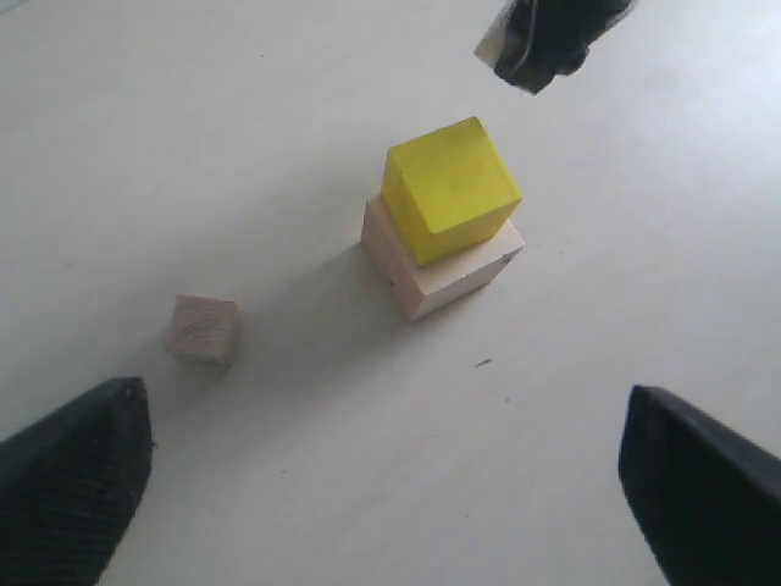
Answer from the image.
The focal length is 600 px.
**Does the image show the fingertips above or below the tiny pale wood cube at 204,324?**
Below.

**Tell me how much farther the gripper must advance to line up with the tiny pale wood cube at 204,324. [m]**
About 0.265m.

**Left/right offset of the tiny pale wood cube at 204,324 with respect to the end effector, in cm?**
12.6cm left.

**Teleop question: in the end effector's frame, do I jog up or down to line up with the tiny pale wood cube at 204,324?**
Down.

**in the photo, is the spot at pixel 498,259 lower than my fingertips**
No.

